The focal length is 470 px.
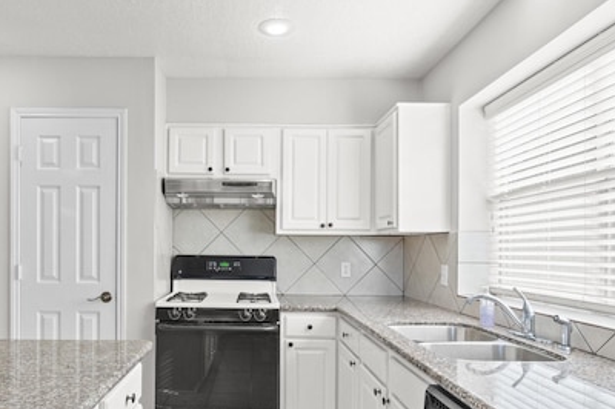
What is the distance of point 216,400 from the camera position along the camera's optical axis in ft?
8.91

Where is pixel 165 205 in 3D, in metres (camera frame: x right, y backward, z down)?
(-0.99, -3.18, 0.01)

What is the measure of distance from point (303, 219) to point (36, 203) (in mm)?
1728

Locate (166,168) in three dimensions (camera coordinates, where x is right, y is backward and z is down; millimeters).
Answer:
(-965, -3160, -243)

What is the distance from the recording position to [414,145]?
9.56 feet

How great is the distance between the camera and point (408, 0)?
2409 millimetres

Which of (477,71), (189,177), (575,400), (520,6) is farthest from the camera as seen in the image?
(189,177)

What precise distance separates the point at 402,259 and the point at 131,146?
2077 millimetres

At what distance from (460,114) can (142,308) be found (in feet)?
7.25

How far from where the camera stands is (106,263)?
2.82m

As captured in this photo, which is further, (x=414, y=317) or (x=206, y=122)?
(x=206, y=122)

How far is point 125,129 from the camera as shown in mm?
2917

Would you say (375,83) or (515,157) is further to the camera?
(375,83)

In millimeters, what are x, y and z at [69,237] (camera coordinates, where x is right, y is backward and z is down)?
(-1502, -2820, 206)

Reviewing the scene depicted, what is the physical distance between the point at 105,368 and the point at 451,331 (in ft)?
5.53

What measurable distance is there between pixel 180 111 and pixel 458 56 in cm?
180

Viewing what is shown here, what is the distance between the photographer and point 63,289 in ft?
9.14

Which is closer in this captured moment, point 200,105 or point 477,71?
point 477,71

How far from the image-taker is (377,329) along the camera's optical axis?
209 cm

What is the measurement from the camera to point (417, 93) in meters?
3.50

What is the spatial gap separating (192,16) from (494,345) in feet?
6.89

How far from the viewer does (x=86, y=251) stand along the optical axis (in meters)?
2.82

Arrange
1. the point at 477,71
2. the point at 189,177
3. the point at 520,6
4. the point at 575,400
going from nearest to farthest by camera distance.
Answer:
1. the point at 575,400
2. the point at 520,6
3. the point at 477,71
4. the point at 189,177
